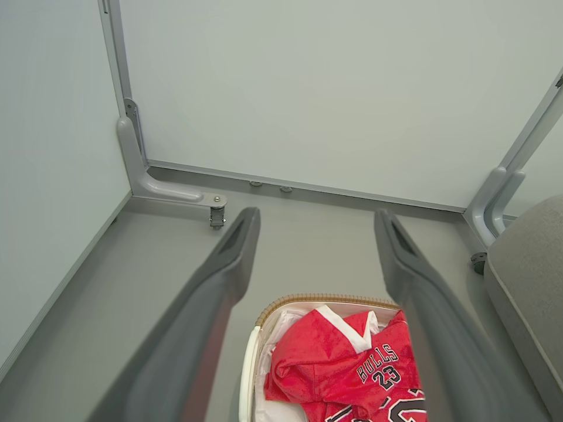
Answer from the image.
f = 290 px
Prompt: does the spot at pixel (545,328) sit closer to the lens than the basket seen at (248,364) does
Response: no

